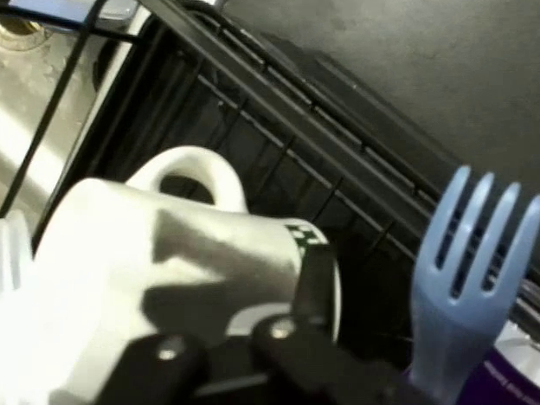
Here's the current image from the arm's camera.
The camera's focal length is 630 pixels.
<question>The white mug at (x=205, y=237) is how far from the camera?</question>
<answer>From the viewpoint of this photo, the white mug at (x=205, y=237) is 217 millimetres away.</answer>
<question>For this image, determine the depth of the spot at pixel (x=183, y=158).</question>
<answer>The spot at pixel (x=183, y=158) has a depth from the camera of 267 millimetres.</answer>
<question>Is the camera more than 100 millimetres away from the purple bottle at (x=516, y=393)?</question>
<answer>yes</answer>
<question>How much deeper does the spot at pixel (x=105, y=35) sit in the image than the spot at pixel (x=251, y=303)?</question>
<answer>Subtracting the depth of the spot at pixel (x=251, y=303) from that of the spot at pixel (x=105, y=35) gives 71 millimetres.</answer>
